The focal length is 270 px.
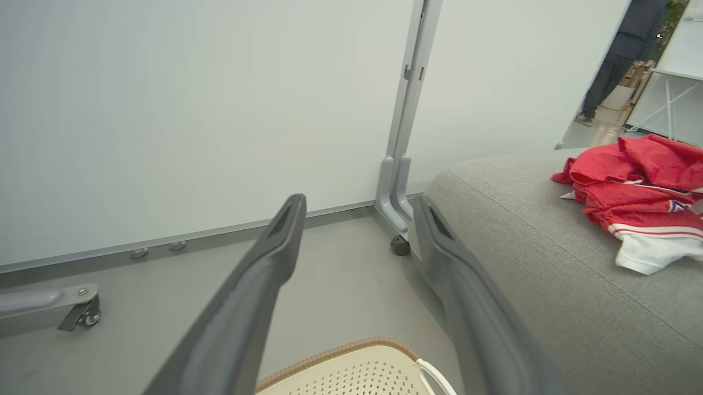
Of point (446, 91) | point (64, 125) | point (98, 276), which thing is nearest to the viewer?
point (64, 125)

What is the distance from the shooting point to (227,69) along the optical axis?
1.660 feet

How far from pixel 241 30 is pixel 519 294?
64.7cm

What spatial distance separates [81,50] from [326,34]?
1.375 ft

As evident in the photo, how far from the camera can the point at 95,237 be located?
1.784ft

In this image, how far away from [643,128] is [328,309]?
3691 millimetres

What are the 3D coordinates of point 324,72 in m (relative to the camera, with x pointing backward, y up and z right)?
(-0.595, 0.260, -0.060)

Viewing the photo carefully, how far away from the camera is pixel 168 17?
428 millimetres

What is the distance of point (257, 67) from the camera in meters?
0.528

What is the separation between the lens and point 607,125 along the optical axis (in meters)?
2.870

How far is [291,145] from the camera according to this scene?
2.117 ft

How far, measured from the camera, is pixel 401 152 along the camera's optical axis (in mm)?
807

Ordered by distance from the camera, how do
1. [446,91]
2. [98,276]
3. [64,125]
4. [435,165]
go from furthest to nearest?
[435,165]
[446,91]
[98,276]
[64,125]

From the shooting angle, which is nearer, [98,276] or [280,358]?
[280,358]

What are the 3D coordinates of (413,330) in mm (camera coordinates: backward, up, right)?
(-573, -302, 131)

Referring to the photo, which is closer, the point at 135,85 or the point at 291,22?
the point at 135,85

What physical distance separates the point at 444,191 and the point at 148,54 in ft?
1.939

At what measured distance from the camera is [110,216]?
0.537 m

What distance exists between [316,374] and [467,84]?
808 millimetres

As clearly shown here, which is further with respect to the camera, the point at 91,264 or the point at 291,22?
the point at 91,264

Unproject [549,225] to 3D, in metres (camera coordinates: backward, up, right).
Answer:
(-0.403, -0.054, 0.300)

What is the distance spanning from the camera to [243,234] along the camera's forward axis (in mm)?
758

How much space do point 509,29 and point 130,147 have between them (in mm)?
981
